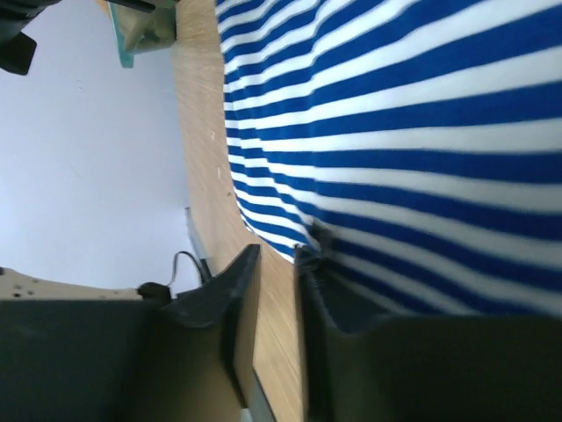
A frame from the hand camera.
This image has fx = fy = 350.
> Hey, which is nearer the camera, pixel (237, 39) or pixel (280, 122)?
Pixel (280, 122) is closer.
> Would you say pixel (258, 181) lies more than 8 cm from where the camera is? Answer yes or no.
Yes.
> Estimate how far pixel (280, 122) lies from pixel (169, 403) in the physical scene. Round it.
It comes to 13 cm.
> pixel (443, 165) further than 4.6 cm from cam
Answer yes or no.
Yes.
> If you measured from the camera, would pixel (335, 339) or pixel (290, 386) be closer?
Pixel (335, 339), it seems.
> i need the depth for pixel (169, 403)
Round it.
Roughly 5 cm.
